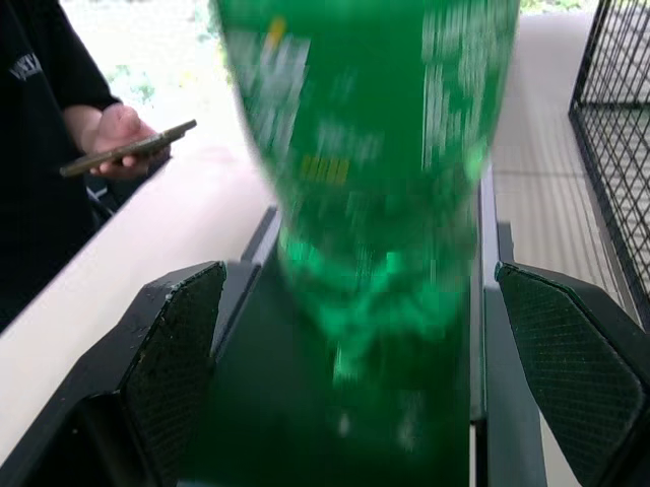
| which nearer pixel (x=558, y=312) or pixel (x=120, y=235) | Pixel (x=558, y=312). |
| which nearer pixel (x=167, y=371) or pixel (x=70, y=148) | Pixel (x=167, y=371). |
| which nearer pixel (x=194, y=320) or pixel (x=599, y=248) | Pixel (x=194, y=320). |
